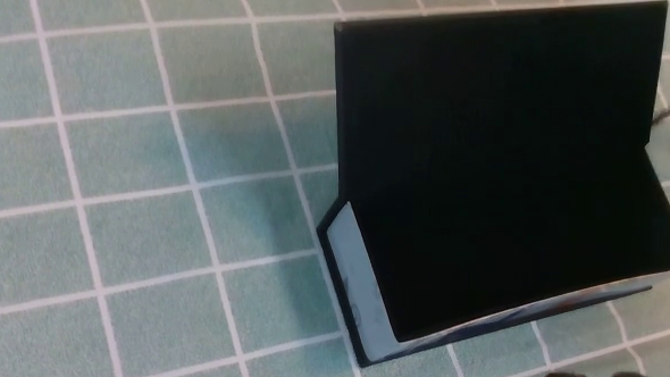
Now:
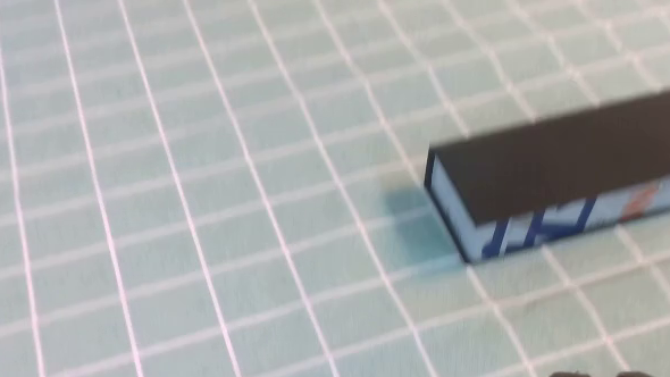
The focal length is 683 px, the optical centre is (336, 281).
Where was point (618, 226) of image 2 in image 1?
[532, 322]
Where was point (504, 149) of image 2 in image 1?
[429, 208]
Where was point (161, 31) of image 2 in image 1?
out of view
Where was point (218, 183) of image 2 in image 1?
[4, 154]
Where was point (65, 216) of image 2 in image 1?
out of view
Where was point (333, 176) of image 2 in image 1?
[187, 176]
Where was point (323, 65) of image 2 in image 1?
out of view
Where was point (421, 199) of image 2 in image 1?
[305, 237]
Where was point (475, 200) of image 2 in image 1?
[382, 285]
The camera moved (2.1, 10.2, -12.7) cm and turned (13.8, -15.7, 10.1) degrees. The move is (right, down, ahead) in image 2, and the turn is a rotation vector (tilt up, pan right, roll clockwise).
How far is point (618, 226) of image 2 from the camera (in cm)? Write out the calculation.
Match in image 1: (532, 322)
Lens distortion: small
Corrected for the turn = (532, 322) rotated by (-13.8, 15.7, -10.1) degrees = (793, 450)
Parallax in y = 450 − 226 = 224 px
Pixels from centre = 450 − 281 = 169 px
Depth = (focal length × move down − pixels from centre × move ahead) ÷ parallax = (683 × 10.2 − 169 × (-12.7)) ÷ 224 = (6966.6 − (-2146.3)) ÷ 224 = 9112.9 ÷ 224 = 40.7 cm
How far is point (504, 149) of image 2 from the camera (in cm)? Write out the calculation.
Match in image 1: (429, 208)
Lens distortion: small
Corrected for the turn = (429, 208) rotated by (-13.8, 15.7, -10.1) degrees = (631, 340)
Parallax in y = 340 − 149 = 191 px
Pixels from centre = 340 − 281 = 59 px
Depth = (focal length × move down − pixels from centre × move ahead) ÷ parallax = (683 × 10.2 − 59 × (-12.7)) ÷ 191 = (6966.6 − (-749.3)) ÷ 191 = 7715.9 ÷ 191 = 40.4 cm
